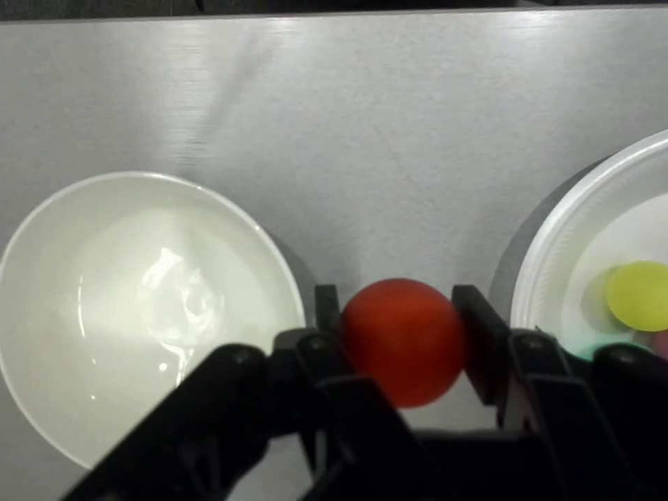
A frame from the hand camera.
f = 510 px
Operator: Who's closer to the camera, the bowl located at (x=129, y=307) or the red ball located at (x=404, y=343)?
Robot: The red ball is in front.
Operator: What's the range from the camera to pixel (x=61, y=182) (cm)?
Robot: Around 33.3 cm.
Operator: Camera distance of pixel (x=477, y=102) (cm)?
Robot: Roughly 31.1 cm from the viewpoint.
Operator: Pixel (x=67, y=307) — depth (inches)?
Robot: The camera is 12.2 in from pixel (x=67, y=307).
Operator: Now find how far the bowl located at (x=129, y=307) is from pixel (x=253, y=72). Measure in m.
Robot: Straight line: 0.172 m.
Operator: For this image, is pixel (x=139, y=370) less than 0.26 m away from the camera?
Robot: No
